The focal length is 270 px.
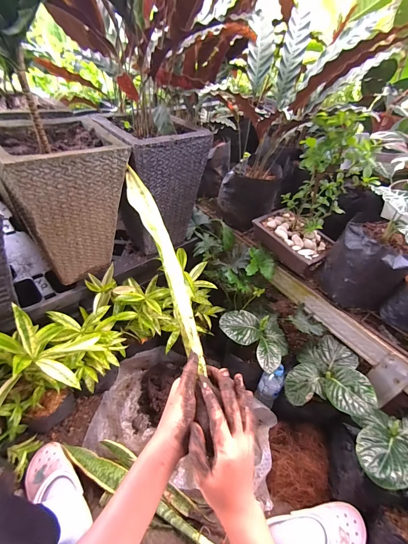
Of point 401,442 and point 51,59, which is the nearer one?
point 401,442

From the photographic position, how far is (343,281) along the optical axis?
2.398 ft

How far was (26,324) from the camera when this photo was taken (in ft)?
1.901

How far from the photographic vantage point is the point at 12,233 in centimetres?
85.3

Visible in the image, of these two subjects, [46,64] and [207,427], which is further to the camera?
[46,64]

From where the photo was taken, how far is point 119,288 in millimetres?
825

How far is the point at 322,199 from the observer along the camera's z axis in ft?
2.597

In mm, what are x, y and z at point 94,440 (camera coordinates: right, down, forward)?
(-317, 488, 785)

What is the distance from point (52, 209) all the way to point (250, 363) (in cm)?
66.2

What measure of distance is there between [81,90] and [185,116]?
41.8cm

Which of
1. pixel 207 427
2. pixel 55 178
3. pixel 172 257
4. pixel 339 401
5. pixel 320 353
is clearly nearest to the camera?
pixel 207 427

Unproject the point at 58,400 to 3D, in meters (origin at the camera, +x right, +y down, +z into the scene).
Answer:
(-0.378, 0.332, 0.703)

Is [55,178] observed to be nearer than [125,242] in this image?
Yes

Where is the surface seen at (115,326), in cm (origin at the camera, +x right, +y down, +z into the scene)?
(-28.0, 17.4, 86.2)

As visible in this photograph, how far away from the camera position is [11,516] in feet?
1.381

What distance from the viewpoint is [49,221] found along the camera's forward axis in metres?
0.575

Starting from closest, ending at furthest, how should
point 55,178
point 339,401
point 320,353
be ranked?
point 55,178 < point 339,401 < point 320,353

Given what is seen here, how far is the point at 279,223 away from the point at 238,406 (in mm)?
641

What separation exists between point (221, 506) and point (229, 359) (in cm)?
53.4

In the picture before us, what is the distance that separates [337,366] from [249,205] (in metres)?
0.560

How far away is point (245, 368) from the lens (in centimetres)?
81.6

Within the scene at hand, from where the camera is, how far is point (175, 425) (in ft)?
1.123

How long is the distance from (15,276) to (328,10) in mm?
1154
